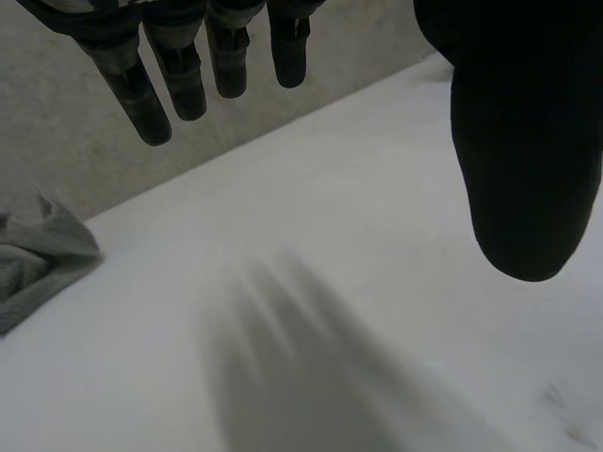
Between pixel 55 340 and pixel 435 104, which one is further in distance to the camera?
pixel 435 104

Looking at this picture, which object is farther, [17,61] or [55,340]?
[17,61]

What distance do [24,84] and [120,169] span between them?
0.182 meters

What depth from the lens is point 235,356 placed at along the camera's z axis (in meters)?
0.236

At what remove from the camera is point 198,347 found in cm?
25.4

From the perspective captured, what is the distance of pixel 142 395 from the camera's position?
234 millimetres

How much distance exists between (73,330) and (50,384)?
0.065m

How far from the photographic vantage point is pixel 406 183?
0.354 meters

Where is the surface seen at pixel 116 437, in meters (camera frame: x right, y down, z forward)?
(-0.108, 0.121, 0.212)

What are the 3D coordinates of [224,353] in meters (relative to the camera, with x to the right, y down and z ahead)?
(-0.051, 0.082, 0.241)

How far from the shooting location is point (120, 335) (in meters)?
0.298

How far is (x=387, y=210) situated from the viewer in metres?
0.324

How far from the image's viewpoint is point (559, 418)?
0.483ft

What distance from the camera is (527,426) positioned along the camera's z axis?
0.487 ft

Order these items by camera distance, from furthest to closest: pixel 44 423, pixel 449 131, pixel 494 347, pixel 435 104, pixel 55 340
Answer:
1. pixel 435 104
2. pixel 449 131
3. pixel 55 340
4. pixel 44 423
5. pixel 494 347

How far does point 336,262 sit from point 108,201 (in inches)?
21.41

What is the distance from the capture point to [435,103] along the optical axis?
0.529 m

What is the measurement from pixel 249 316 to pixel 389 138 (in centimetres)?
30.9

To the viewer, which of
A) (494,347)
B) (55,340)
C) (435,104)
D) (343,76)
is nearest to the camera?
(494,347)

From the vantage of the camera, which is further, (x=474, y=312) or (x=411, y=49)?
(x=411, y=49)

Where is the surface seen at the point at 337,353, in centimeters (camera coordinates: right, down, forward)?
(2.0, 7.1, 21.1)
